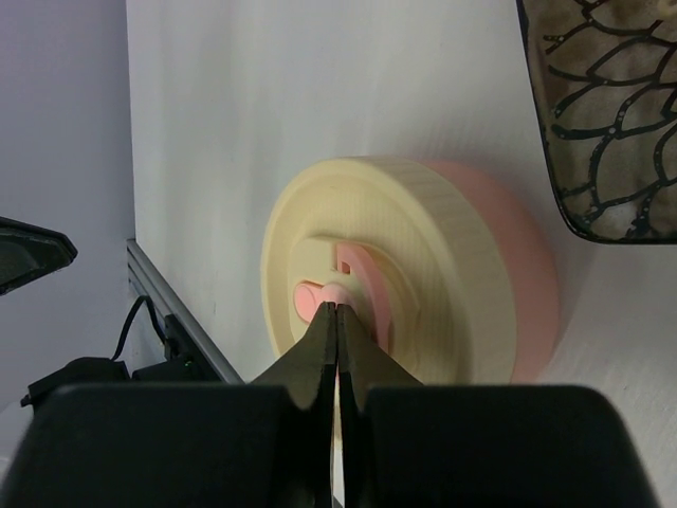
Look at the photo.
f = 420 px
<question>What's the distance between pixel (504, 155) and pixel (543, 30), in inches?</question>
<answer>The vector from pixel (504, 155) to pixel (543, 30) has a length of 1.9 inches.</answer>
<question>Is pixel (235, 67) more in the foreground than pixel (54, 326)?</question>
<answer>yes</answer>
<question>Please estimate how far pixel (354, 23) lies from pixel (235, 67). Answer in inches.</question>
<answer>distance from pixel (354, 23) to pixel (235, 67) is roughly 5.4 inches</answer>
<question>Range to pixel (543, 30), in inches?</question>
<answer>The distance from the camera to pixel (543, 30) is 4.8 inches.</answer>
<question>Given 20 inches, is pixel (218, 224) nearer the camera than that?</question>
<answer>yes</answer>
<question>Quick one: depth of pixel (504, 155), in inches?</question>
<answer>From the viewpoint of this photo, pixel (504, 155) is 6.4 inches away.</answer>
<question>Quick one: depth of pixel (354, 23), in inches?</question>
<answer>In this image, the depth of pixel (354, 23) is roughly 8.4 inches.</answer>
